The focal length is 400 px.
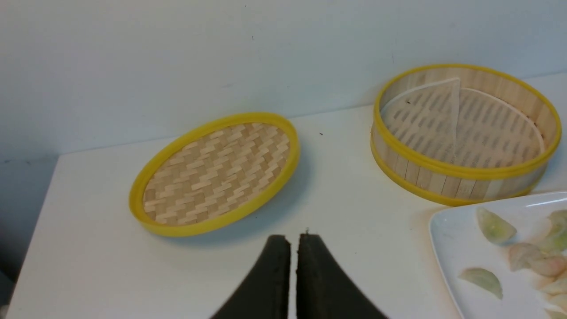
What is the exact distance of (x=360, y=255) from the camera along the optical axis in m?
0.52

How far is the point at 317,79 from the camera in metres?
0.68

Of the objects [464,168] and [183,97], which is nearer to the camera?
[464,168]

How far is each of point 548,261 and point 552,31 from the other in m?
0.44

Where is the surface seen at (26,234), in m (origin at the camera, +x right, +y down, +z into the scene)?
(-0.541, 0.146, 0.837)

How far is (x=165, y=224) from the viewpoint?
1.693 ft

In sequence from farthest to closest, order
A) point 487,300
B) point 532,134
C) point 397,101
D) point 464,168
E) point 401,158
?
point 397,101 → point 532,134 → point 401,158 → point 464,168 → point 487,300

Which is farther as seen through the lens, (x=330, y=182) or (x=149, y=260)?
(x=330, y=182)

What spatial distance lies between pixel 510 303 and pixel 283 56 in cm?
45.9

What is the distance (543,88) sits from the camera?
29.70 inches

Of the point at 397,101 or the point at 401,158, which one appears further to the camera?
the point at 397,101

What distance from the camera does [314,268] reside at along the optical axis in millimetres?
92

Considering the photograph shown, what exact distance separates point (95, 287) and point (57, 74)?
31.9 cm

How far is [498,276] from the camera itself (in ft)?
1.58

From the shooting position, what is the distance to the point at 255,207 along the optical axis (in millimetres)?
491

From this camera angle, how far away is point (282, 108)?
2.350 feet

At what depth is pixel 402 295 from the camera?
477mm

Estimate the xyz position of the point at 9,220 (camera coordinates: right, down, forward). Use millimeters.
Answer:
(-550, 111, 800)

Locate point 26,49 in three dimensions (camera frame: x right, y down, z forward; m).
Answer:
(-0.364, -0.162, 0.564)

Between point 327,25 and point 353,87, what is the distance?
136 millimetres

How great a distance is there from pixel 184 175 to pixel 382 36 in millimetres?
386

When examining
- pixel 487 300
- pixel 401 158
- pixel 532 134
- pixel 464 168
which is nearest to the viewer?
pixel 487 300

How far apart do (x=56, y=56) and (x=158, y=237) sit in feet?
0.98
